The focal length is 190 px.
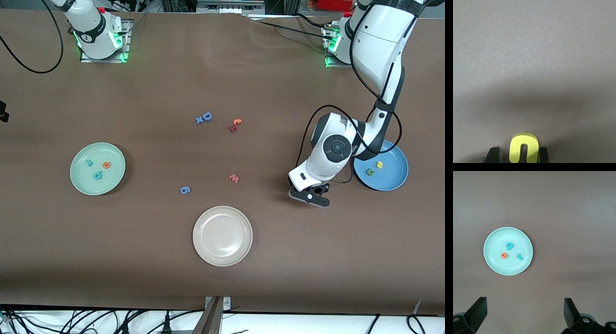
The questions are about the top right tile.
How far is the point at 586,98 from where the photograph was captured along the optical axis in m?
0.154

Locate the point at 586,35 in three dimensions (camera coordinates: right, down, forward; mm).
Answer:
(42, -38, 153)

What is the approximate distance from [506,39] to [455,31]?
1.68 inches

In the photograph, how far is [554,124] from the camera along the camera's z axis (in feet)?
0.503

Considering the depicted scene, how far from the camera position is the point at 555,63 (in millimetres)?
152

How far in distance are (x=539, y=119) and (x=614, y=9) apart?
109mm

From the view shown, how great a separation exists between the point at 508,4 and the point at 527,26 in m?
0.024

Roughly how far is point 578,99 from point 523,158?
0.067m

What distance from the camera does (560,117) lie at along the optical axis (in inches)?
6.04

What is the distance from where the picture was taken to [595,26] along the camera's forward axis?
15.3cm

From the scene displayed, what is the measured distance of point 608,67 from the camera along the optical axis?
154 mm

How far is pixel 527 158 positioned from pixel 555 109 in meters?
0.045

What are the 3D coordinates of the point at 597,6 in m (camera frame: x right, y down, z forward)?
(0.051, -0.060, 0.152)

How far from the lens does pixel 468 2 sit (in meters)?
0.149

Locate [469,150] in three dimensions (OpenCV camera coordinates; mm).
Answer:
(-55, 58, 152)

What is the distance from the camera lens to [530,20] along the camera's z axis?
15.1 cm

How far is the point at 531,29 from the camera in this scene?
5.95 inches

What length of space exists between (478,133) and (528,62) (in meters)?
0.072
